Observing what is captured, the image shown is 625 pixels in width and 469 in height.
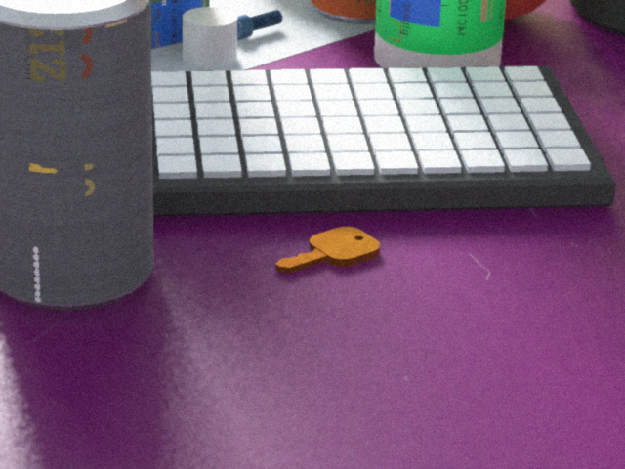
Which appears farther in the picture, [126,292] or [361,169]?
[361,169]

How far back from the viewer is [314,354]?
707 mm

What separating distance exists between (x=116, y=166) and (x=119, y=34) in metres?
0.052

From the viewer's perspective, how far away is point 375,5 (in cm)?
100.3

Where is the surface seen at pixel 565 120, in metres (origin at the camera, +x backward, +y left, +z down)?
(-0.863, -0.116, -0.052)

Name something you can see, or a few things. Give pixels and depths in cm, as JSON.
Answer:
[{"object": "cap", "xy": [209, 37], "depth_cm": 94.4}, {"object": "bolt", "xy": [257, 22], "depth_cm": 98.7}]

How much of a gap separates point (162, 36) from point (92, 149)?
0.282m

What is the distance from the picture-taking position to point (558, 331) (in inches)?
28.63

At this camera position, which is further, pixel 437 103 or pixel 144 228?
pixel 437 103

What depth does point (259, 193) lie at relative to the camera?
80.1 cm

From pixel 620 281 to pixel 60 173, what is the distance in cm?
23.1

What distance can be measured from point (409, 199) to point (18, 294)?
179 millimetres

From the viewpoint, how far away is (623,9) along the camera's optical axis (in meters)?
0.998

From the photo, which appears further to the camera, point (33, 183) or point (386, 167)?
point (386, 167)

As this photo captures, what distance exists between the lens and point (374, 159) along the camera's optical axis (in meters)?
0.827

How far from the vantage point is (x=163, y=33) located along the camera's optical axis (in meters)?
0.971

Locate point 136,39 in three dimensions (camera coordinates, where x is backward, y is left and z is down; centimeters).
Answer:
(-69.4, 6.5, -7.1)

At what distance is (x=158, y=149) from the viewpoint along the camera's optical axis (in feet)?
2.698
